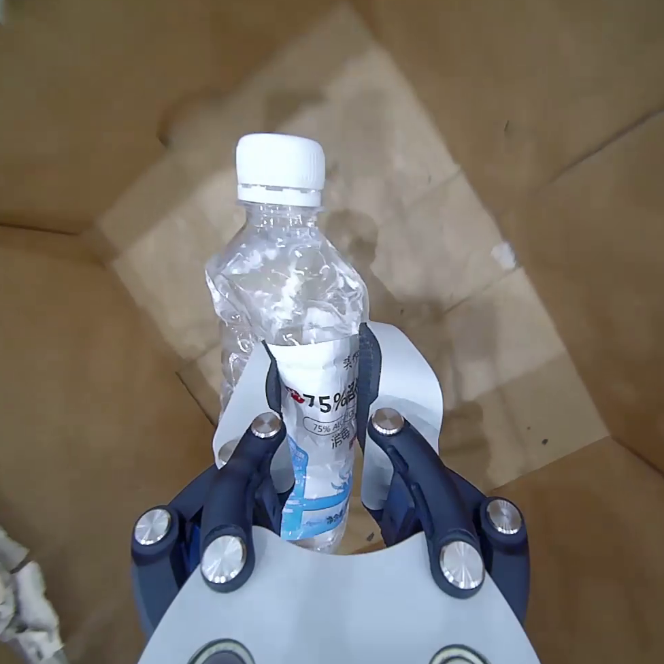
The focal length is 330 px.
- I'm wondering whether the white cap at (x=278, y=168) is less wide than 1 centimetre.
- No
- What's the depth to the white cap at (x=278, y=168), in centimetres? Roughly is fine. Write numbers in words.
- Ten centimetres
